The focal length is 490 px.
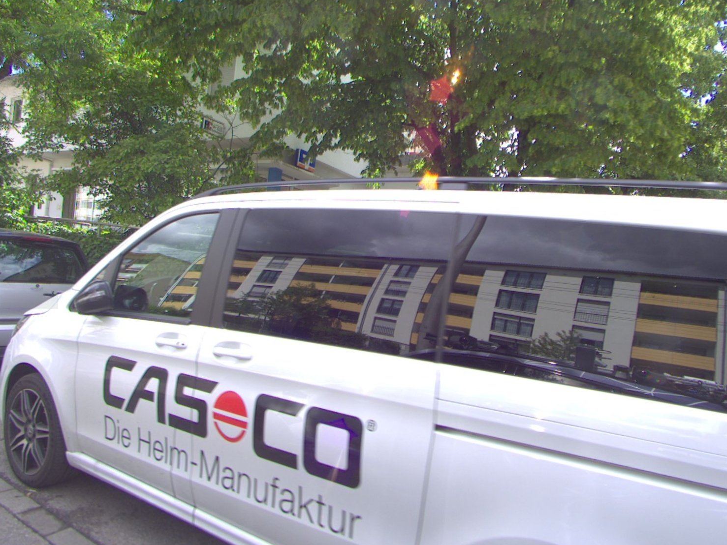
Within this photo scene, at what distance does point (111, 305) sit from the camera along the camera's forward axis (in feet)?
8.82

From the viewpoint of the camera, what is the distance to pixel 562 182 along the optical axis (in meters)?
1.69

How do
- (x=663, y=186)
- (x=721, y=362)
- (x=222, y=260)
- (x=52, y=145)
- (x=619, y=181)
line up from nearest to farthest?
(x=721, y=362), (x=663, y=186), (x=619, y=181), (x=222, y=260), (x=52, y=145)

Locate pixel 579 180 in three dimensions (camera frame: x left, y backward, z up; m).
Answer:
(-0.74, -1.64, 0.30)

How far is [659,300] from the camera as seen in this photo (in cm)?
137

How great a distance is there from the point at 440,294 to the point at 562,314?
0.41 metres

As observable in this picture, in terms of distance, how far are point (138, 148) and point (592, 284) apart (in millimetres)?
7379

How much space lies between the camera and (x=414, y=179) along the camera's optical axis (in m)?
2.01

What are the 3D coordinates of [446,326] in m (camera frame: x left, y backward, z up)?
(-0.27, -1.59, -0.17)

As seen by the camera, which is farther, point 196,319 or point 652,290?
point 196,319

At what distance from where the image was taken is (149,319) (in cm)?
257

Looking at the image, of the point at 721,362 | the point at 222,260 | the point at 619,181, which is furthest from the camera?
the point at 222,260

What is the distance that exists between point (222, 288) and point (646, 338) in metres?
1.78

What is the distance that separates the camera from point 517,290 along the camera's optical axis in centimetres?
183

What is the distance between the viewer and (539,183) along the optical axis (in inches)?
69.2

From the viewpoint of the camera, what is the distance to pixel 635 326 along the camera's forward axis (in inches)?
55.1

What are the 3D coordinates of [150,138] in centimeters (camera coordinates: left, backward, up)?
(336, -788, 202)

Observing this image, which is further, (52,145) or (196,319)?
(52,145)

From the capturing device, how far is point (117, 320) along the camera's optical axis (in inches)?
107

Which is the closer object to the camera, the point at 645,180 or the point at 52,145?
the point at 645,180

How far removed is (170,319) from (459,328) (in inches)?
60.2

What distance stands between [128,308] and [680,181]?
2.78 metres

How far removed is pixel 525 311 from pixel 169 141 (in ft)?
24.0
